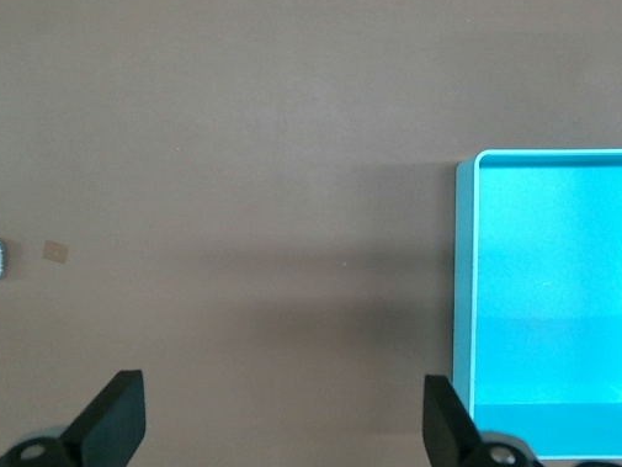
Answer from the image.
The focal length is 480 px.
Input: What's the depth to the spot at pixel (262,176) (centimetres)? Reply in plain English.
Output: Along the camera's viewing axis, the spot at pixel (262,176) is 56.8 centimetres out.
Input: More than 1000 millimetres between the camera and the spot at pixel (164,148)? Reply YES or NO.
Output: NO
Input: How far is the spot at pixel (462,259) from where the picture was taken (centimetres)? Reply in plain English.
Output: The spot at pixel (462,259) has a depth from the camera of 53.0 centimetres.
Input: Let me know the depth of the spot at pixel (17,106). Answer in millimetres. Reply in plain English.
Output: The range from the camera to the spot at pixel (17,106) is 567 millimetres.
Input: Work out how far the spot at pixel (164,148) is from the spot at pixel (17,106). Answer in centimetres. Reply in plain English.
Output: From the spot at pixel (164,148) to the spot at pixel (17,106) it is 18.4 centimetres.
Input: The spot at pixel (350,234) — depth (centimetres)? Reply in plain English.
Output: From the viewpoint of this photo, the spot at pixel (350,234) is 57.3 centimetres away.
